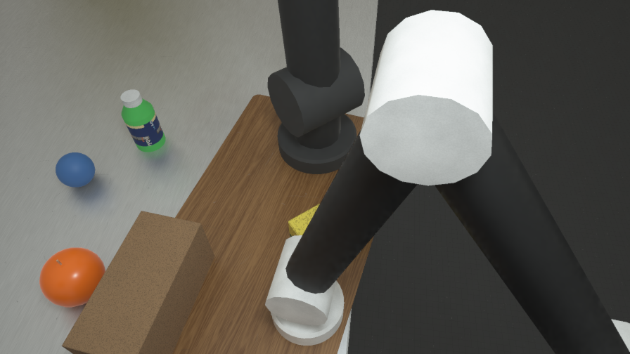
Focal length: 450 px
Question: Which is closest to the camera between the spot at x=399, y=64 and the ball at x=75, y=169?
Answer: spot at x=399, y=64

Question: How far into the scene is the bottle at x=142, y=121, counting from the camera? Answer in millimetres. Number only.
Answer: 730

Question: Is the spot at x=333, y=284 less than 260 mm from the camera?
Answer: No

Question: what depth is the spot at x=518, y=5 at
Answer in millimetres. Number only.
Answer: 2180

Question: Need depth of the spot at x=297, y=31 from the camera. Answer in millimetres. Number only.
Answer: 570

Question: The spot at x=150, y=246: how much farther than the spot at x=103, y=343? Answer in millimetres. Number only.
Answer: 73

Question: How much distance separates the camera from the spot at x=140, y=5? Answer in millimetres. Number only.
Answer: 1082

